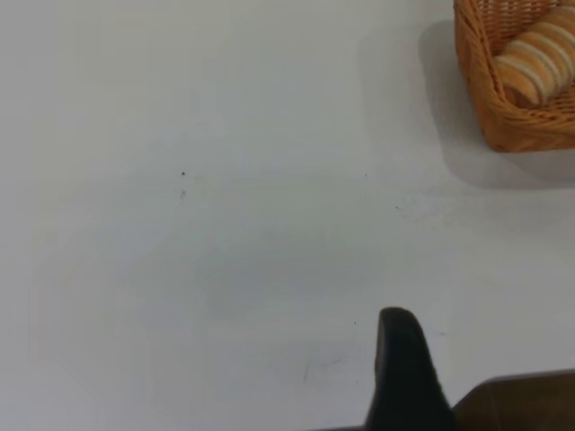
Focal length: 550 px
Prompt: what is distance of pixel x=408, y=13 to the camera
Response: 23.0in

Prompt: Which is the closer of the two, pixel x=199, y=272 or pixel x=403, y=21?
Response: Pixel x=199, y=272

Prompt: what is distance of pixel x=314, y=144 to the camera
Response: 20.0in

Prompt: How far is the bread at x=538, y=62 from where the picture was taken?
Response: 18.7in

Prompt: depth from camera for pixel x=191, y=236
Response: 18.4in

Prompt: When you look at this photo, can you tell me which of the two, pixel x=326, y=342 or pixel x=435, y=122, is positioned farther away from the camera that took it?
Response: Pixel x=435, y=122

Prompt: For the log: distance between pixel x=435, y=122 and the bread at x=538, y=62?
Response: 3.9in

